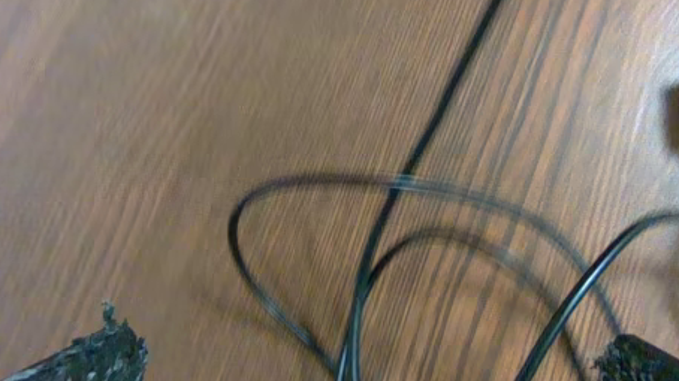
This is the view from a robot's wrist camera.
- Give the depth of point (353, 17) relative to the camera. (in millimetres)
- Around 236 mm.
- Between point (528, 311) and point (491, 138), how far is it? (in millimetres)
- Around 72 mm.
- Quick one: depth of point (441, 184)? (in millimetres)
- Around 199 mm.
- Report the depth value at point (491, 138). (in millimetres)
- Around 199 mm.
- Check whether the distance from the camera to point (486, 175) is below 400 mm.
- Yes.
